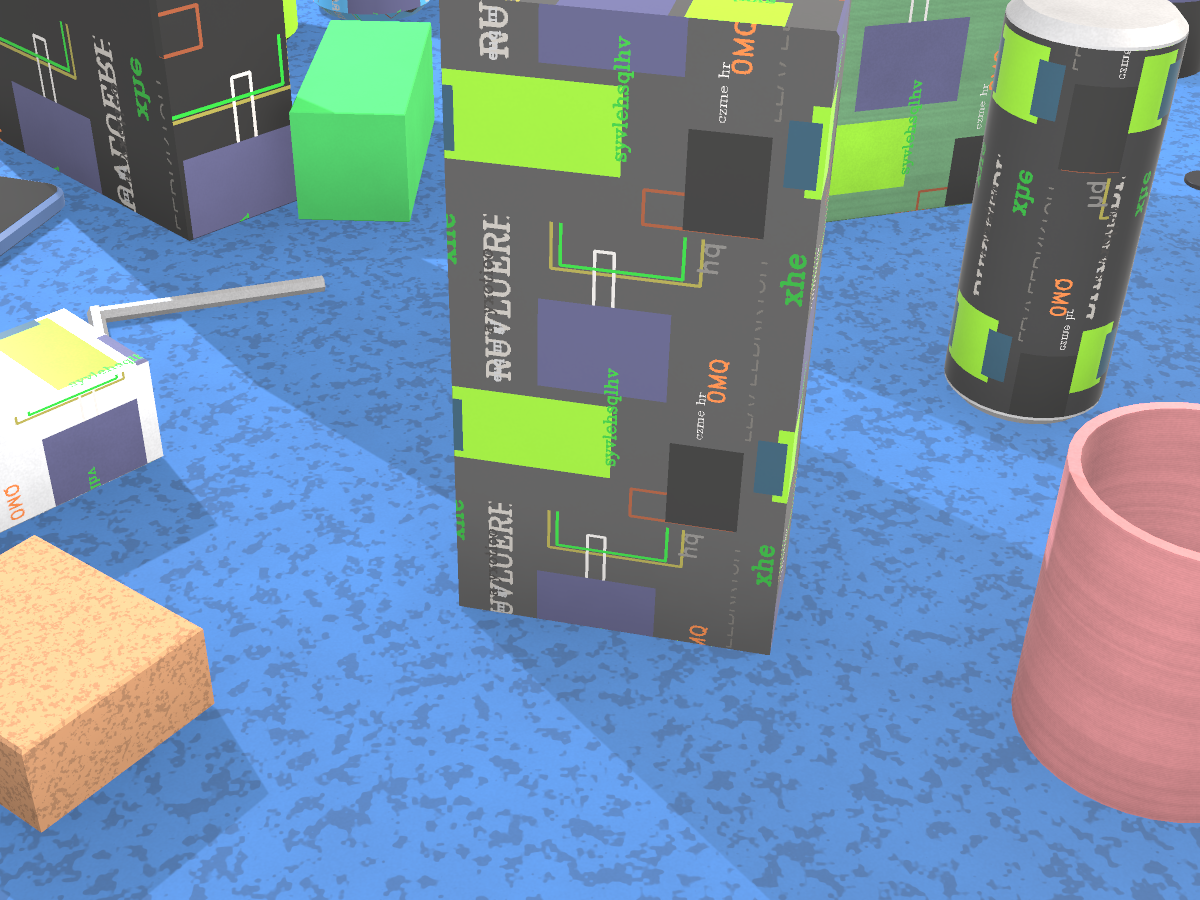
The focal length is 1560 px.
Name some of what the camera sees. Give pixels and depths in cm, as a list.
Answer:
- block (364, 122): 60.9 cm
- box (85, 680): 36.6 cm

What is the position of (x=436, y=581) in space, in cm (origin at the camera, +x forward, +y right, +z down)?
(44.1, -4.6, 3.7)

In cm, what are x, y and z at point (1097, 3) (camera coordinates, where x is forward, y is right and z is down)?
(46.2, 14.8, -13.2)

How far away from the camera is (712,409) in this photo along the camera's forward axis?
37.9 centimetres

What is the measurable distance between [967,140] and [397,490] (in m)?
0.304

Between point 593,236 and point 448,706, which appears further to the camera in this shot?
point 448,706

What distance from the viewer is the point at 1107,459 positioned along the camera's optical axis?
38.6 cm

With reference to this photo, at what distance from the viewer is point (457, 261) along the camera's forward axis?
1.219 feet

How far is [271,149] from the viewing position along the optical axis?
0.626 meters

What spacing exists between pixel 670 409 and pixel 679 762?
0.087 m

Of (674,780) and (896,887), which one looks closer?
(896,887)

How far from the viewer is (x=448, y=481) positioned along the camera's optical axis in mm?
482

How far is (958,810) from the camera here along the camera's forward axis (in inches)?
14.71

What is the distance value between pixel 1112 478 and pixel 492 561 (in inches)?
6.38

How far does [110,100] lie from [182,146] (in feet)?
0.141

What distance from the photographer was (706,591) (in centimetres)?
41.0

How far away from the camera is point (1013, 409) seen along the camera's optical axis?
1.679ft

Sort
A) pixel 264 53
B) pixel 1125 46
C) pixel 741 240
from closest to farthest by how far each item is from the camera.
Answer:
pixel 741 240
pixel 1125 46
pixel 264 53
